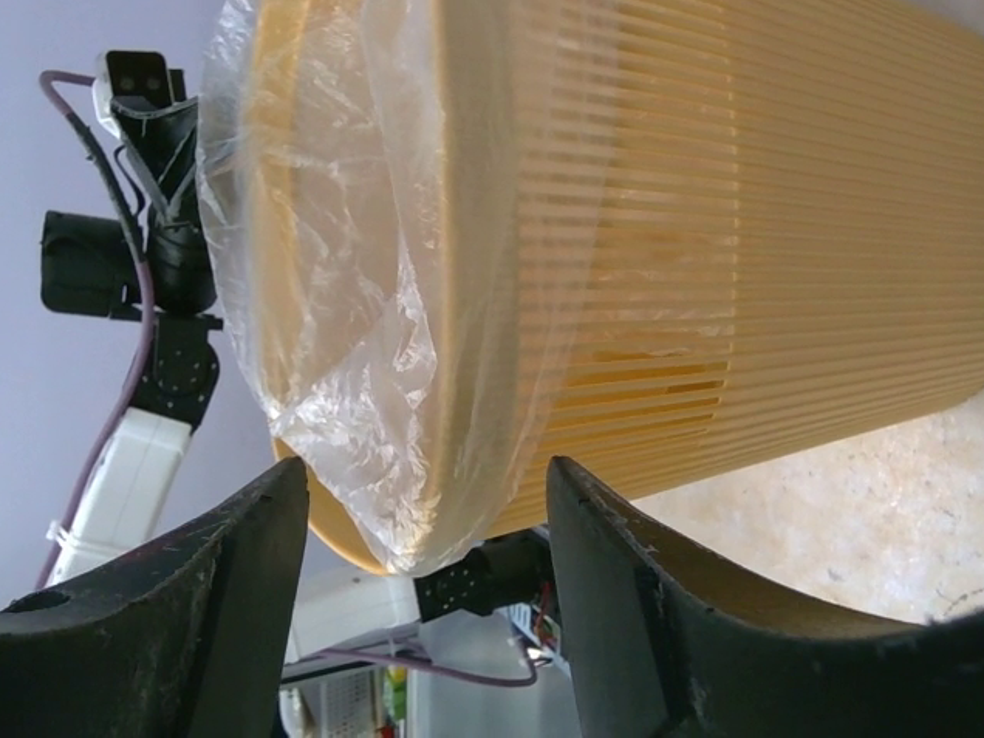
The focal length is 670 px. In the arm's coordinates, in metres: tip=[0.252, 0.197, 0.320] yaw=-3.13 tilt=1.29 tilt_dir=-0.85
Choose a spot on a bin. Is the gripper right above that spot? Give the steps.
Bin: pixel (683, 189)
Where the gripper would land: right of the image
Gap right in the image ~ -0.020 m
Gap up in the image ~ 0.073 m
Image right, in the arm's axes = (cos(yaw), sin(yaw)) = (cos(-3.13), sin(-3.13)) = (-1.000, -0.012)
Image up, in the arm's axes = (-sin(yaw), cos(yaw)) = (0.012, -1.000)
Move = gap right * image right + gap up * image up = -0.020 * (-1.000, -0.012) + 0.073 * (0.012, -1.000) = (0.021, -0.073) m
New position = tip + move = (0.252, 0.197) + (0.021, -0.073) = (0.273, 0.124) m
Distance to move = sqrt(0.021**2 + (-0.073)**2) = 0.076 m
Lined up (within 0.02 m)? 0.076 >= 0.02, so no
